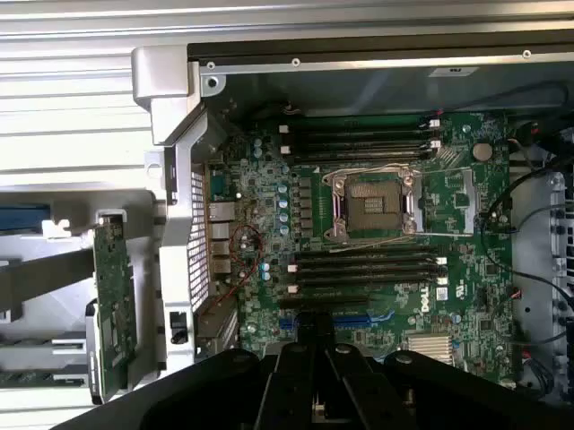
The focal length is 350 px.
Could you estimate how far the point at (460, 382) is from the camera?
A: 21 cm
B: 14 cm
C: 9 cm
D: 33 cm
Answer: C
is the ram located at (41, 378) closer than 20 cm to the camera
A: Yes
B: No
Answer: B
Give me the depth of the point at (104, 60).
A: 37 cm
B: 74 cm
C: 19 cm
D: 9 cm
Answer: A
